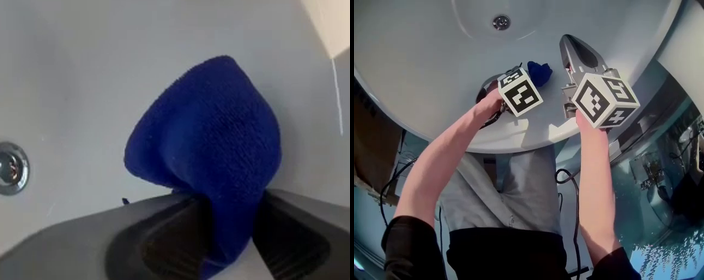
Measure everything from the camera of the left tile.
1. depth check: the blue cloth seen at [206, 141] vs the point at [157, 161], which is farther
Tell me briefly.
I think the point at [157, 161].
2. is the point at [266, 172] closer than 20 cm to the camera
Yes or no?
yes
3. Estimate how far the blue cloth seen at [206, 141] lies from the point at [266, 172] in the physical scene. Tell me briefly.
I get 3.5 cm.
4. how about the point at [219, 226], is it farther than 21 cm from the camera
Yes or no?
no
